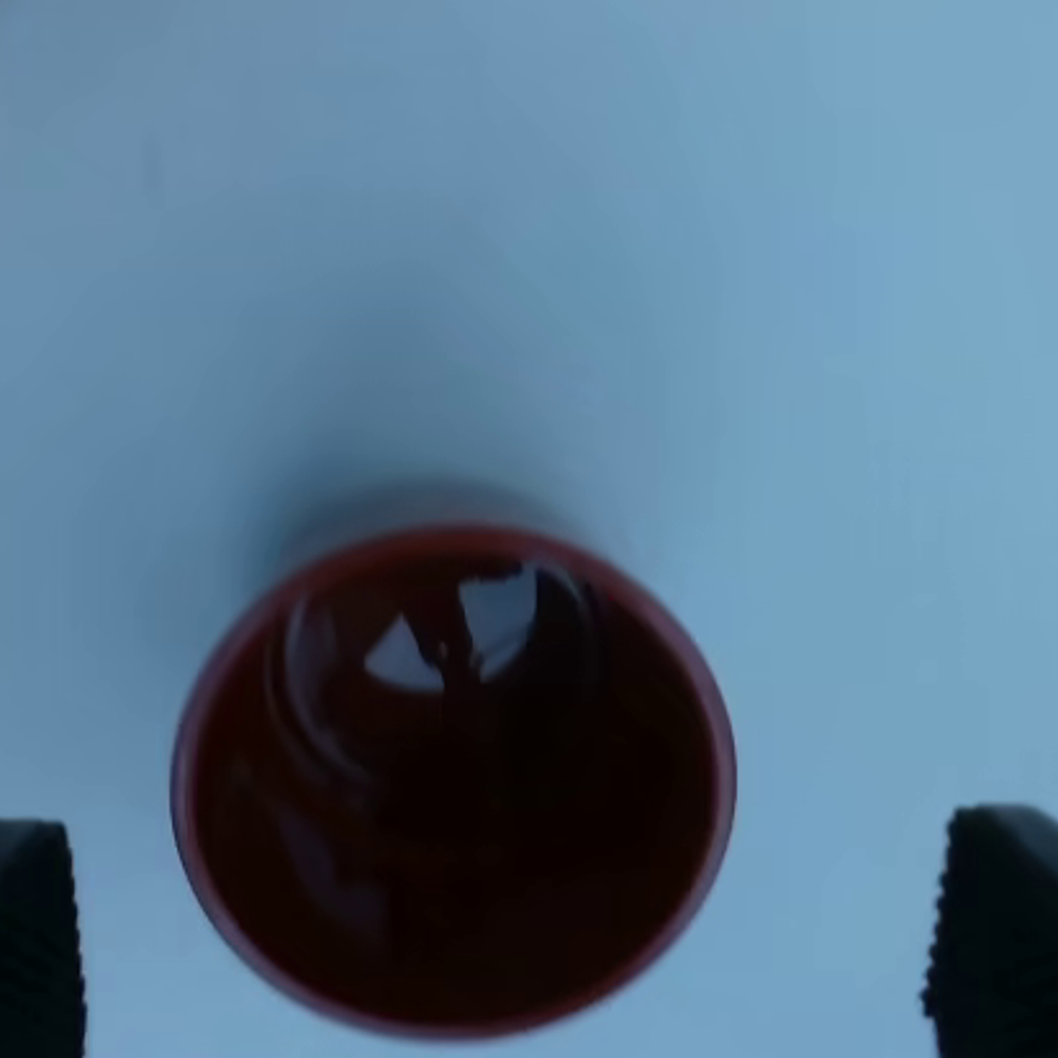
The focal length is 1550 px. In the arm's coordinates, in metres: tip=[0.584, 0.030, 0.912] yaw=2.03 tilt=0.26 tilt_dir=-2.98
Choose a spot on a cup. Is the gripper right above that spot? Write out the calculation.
Cup: at (453, 774)
Spot straight below the gripper: (400, 499)
Offset right in the image: about 0.008 m
Offset up in the image: about -0.051 m
Image right, in the arm's axes = (cos(yaw), sin(yaw)) = (cos(2.03), sin(2.03)) = (-0.443, 0.896)
Image up, in the arm's axes = (-sin(yaw), cos(yaw)) = (-0.896, -0.443)
Move = offset right * image right + offset up * image up = 0.008 * (-0.443, 0.896) + (-0.051) * (-0.896, -0.443) = (0.042, 0.030) m
Target = tip + move = (0.584, 0.030) + (0.042, 0.030) = (0.626, 0.060) m
Length of the move = sqrt(0.042^2 + 0.030^2) = 0.052 m
Lined up (within 0.02 m)? 0.052 >= 0.02, so no
